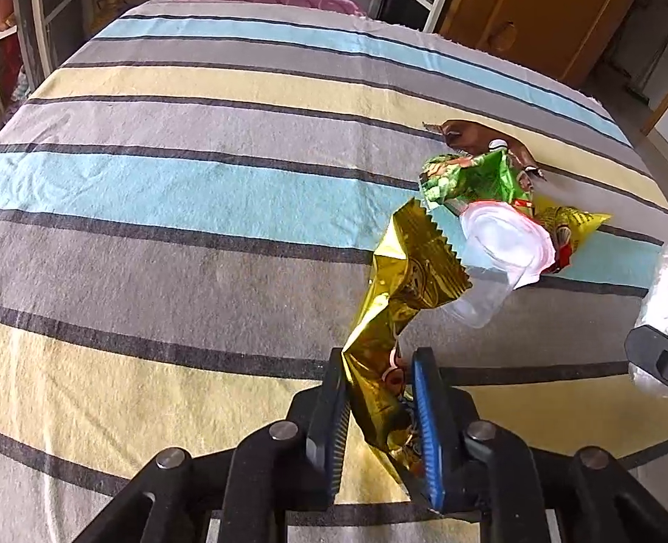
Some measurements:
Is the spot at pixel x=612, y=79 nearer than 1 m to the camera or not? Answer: no
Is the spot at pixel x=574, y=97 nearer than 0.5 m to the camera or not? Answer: yes
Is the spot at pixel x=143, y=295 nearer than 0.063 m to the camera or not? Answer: no
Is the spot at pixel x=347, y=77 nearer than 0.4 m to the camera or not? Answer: yes
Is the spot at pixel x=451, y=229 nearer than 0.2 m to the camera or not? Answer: yes
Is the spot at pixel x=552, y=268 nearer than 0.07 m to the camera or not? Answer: no
